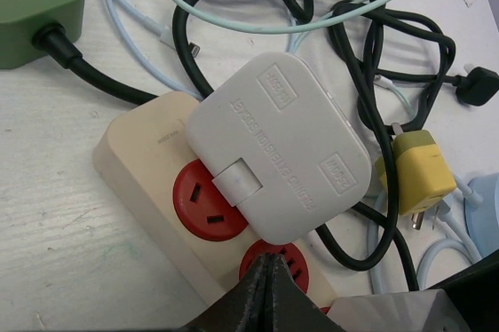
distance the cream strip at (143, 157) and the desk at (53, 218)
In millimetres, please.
43 millimetres
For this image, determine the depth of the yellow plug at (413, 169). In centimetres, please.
21.6 centimetres
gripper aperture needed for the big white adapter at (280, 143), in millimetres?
56 millimetres
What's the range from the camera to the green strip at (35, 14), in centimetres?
12.4 centimetres
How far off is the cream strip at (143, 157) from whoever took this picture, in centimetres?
13.6 centimetres
